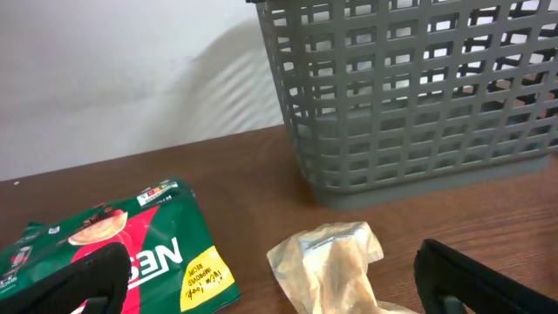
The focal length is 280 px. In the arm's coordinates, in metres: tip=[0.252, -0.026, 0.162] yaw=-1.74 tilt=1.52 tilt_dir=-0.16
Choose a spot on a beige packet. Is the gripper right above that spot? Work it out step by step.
Beige packet: pixel (336, 265)
Going straight down, the gripper lands: below the picture
Offset right in the picture ~ 0.032 m
Offset up in the picture ~ 0.098 m
Picture right, in the arm's axes = (cos(yaw), sin(yaw)) = (cos(-1.74), sin(-1.74)) = (-0.168, -0.986)
Picture up, in the arm's axes = (-sin(yaw), cos(yaw)) = (0.986, -0.168)
Move = offset right * picture right + offset up * picture up = 0.032 * (-0.168, -0.986) + 0.098 * (0.986, -0.168) = (0.091, -0.048) m
New position = tip + move = (0.252, -0.026) + (0.091, -0.048) = (0.343, -0.074) m
Length of the move = sqrt(0.091**2 + (-0.048)**2) = 0.103 m
Lined up (within 0.02 m)? 0.103 >= 0.02, so no
